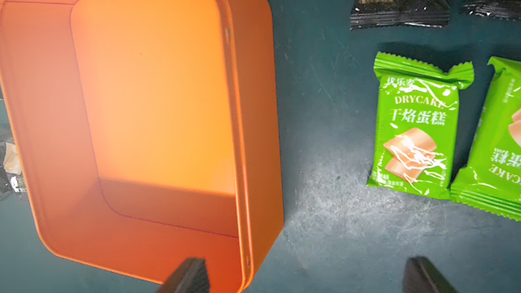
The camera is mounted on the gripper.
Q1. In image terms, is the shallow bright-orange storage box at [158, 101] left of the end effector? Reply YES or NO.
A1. YES

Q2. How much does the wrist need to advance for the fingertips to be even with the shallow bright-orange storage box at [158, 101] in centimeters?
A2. Approximately 16.1 cm.

